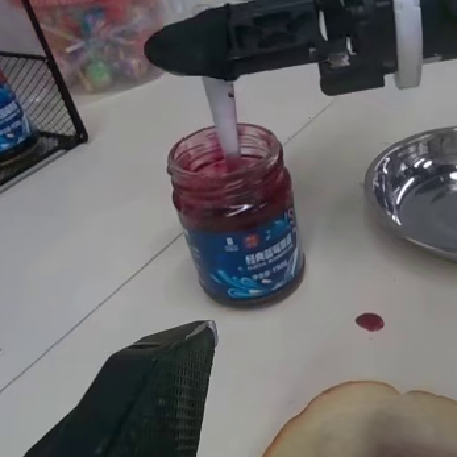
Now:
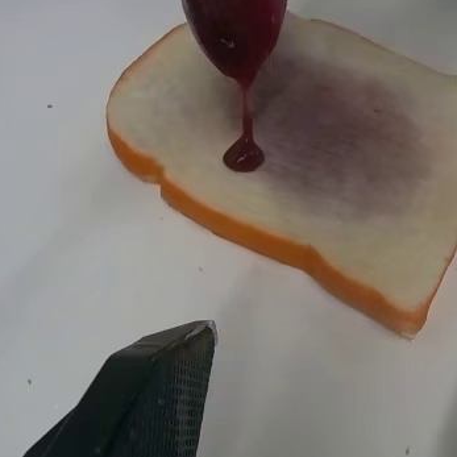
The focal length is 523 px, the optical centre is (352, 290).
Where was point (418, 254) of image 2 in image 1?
out of view
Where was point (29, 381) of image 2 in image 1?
out of view
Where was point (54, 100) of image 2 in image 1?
out of view
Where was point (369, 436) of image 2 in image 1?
out of view
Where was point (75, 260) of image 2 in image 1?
out of view
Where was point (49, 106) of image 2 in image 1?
out of view
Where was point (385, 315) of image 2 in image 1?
out of view
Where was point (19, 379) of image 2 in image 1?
out of view
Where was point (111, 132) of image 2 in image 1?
out of view
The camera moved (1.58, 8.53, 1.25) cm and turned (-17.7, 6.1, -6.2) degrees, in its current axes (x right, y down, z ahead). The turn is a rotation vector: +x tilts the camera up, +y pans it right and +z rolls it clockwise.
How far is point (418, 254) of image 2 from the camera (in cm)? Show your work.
In image 1: out of view, so can't triangulate
Depth by eye ≈ 15.9 cm
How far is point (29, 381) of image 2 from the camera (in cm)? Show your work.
In image 1: out of view, so can't triangulate
Depth by eye ≈ 13.9 cm
